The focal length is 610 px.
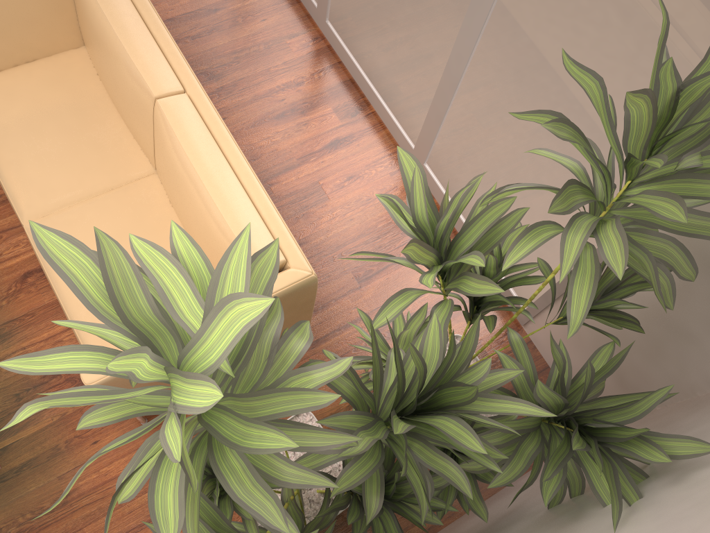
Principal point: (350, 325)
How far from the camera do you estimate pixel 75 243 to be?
0.94 metres

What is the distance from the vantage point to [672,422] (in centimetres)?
208

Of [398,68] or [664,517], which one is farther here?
[398,68]

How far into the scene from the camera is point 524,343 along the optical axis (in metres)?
1.86

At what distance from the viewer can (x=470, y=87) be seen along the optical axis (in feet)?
8.43

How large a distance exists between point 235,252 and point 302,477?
0.45 metres

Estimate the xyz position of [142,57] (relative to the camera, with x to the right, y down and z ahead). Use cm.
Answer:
(-80, -103, 234)

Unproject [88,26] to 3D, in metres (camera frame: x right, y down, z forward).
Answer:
(-1.08, -1.24, 2.53)

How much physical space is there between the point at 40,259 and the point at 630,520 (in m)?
2.30

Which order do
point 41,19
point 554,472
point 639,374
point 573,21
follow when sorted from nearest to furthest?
point 554,472 < point 573,21 < point 639,374 < point 41,19

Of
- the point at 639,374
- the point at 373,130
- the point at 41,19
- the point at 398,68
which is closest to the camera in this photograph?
the point at 639,374

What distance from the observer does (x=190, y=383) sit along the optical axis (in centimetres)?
81

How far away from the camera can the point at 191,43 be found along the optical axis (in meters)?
3.39

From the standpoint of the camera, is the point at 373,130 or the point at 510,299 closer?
the point at 510,299

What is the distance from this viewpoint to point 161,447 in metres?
1.14

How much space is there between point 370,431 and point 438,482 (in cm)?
55

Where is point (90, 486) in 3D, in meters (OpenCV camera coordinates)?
(-1.11, 0.68, 2.61)

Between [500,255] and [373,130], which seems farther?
[373,130]

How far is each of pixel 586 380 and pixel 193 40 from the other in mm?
2934

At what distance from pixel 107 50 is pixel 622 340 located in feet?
7.77

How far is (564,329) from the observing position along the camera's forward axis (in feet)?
9.18

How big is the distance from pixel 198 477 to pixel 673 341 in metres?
1.82

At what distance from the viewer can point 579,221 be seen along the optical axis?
1.45 metres
